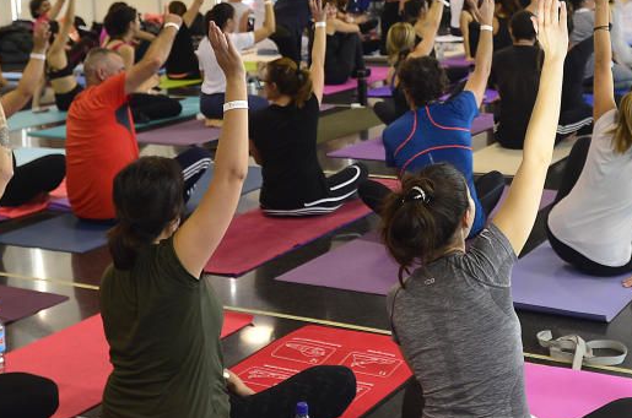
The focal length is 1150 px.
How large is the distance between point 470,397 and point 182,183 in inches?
40.2

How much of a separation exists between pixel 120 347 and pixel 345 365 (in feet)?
3.97

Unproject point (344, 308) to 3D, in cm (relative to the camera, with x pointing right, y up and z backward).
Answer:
(12, -43, -500)

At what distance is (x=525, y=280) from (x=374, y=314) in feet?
2.44

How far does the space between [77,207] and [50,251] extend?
0.50 metres

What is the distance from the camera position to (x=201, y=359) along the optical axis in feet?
10.6

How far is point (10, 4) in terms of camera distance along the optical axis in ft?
45.5

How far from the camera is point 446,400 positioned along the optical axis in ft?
9.11

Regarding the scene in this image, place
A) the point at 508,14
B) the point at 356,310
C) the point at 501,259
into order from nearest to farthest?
the point at 501,259
the point at 356,310
the point at 508,14

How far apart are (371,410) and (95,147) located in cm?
297

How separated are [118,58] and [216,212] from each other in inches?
144

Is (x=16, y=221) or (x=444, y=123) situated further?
(x=16, y=221)

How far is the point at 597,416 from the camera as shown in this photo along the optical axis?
3132 millimetres

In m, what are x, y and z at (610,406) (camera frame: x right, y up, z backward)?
(0.82, -0.55, -3.18)

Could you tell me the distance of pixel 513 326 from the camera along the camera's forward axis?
2766mm

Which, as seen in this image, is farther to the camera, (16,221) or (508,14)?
(508,14)

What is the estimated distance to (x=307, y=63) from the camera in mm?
12442

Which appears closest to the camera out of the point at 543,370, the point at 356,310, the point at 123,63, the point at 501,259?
the point at 501,259

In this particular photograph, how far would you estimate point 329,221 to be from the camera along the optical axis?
641 cm

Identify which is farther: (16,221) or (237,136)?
(16,221)

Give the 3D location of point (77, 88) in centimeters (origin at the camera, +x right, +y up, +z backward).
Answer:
(-209, 106, -1032)

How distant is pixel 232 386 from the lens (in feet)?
11.6

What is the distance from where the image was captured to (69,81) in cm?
1004
